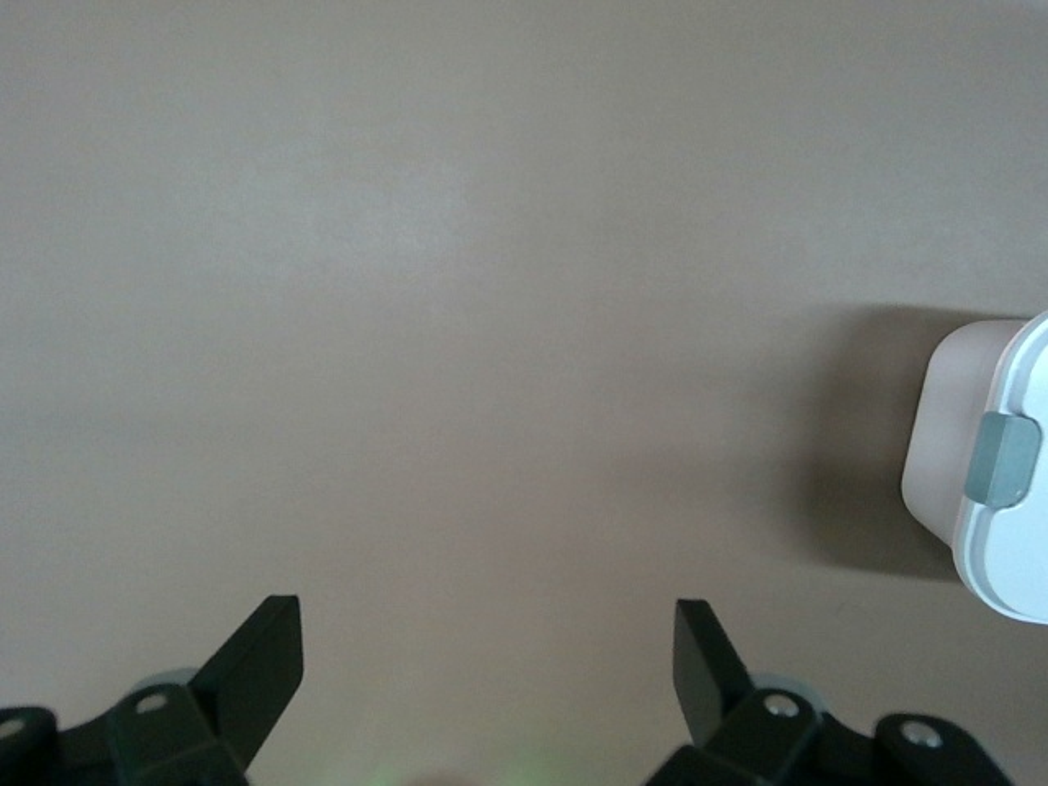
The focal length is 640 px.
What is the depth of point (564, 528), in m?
0.618
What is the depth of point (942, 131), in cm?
54.1
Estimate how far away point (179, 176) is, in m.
0.589
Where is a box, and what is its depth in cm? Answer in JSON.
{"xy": [993, 475], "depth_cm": 43.3}
